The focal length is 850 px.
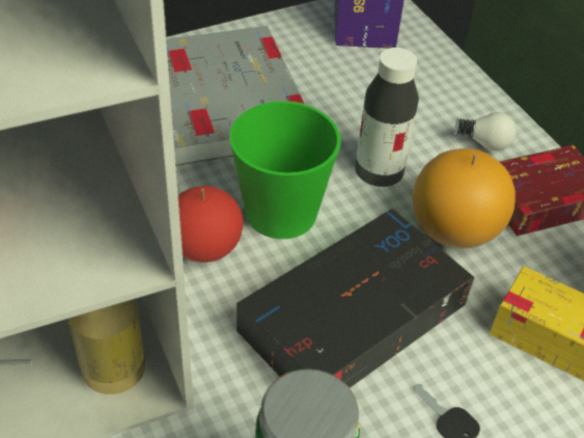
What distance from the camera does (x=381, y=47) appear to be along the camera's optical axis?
0.91 m

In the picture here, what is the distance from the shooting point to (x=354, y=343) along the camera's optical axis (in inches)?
23.77

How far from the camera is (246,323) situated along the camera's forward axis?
2.057ft

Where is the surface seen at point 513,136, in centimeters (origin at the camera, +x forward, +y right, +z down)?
(78.8, 20.4, -7.6)

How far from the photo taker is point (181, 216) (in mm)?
661

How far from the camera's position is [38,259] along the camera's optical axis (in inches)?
19.72

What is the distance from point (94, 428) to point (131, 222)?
0.517ft

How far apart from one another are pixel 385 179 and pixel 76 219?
0.32m

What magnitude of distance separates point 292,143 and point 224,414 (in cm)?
24.3

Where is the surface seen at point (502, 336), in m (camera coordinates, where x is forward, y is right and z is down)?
(0.652, 0.162, 0.090)

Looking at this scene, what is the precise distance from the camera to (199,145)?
76.5cm

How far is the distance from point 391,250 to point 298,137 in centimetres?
13.0

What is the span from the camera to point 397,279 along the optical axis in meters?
0.65

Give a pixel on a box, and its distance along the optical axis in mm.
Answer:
(355, 302), 629 mm

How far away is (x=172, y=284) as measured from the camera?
49.7 cm
